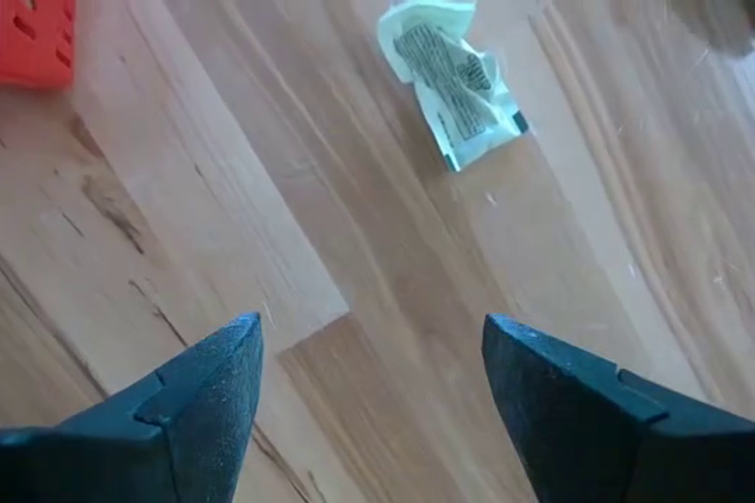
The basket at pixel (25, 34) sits 11.7 cm from the camera.
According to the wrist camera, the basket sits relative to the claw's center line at 6.8 cm up.
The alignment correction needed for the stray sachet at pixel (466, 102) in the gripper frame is 3.4 cm right and 4.9 cm up.
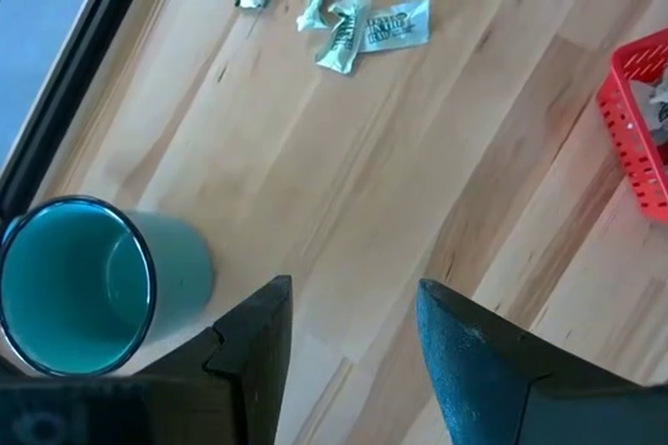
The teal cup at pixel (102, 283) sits 32.5 cm from the camera.
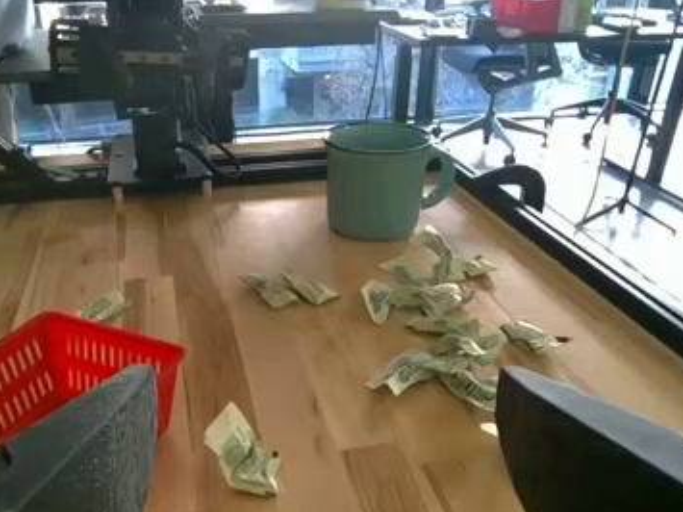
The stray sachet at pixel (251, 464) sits 37.7 cm from the camera.
